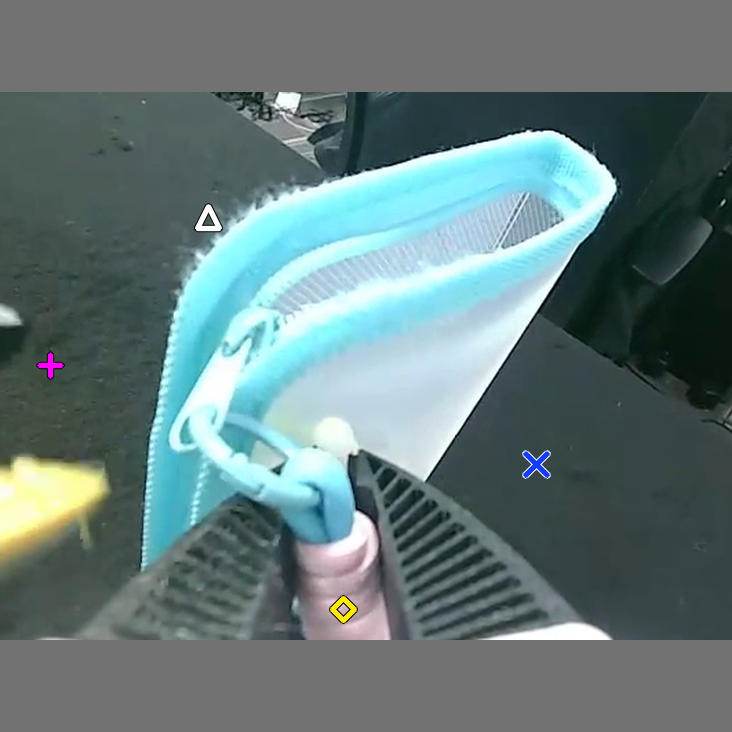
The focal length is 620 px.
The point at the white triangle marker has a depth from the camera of 0.46m.
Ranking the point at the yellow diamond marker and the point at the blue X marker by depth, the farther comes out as the point at the blue X marker.
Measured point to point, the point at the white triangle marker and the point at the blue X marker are 0.29m apart.
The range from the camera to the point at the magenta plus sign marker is 0.34m.
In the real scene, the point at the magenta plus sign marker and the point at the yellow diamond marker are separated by 0.29m, point to point.
